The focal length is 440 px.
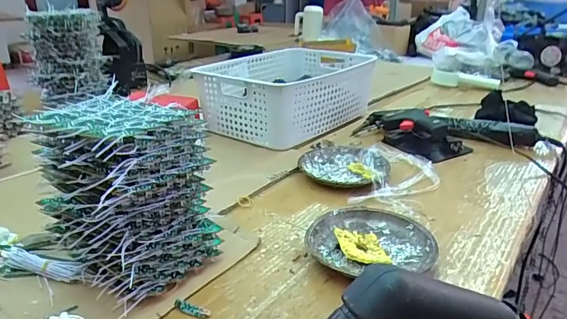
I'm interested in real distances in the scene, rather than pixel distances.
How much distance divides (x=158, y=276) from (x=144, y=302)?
27 millimetres

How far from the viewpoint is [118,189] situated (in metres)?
0.376

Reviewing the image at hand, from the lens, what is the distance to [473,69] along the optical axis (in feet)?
4.346

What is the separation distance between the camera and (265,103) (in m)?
0.791

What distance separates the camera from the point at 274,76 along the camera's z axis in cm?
106.7

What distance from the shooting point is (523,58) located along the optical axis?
1.319 m

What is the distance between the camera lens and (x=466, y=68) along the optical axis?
4.374ft

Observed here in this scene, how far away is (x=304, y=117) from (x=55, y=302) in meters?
0.519

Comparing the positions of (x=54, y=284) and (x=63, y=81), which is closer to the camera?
(x=54, y=284)

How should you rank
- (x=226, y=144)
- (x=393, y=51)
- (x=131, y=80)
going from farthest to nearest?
(x=393, y=51) → (x=131, y=80) → (x=226, y=144)

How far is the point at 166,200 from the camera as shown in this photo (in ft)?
1.453

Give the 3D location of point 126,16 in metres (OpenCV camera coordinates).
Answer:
(-0.813, -0.742, 2.257)

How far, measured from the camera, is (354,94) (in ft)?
3.078

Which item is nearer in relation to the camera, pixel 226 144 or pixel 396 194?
pixel 396 194

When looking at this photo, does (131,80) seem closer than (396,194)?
No

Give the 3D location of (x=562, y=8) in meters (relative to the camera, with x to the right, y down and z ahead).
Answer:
(1.449, -0.785, 2.263)

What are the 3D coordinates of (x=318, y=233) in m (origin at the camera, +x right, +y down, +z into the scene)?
(0.044, 0.093, 0.543)

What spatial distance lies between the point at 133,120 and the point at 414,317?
1.036 ft

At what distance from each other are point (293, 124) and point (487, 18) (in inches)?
41.93

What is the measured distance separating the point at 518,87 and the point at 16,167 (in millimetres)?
1193

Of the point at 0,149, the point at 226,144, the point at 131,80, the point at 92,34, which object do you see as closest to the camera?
the point at 0,149

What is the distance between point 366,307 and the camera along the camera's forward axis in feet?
0.535

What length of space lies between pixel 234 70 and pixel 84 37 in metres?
0.331
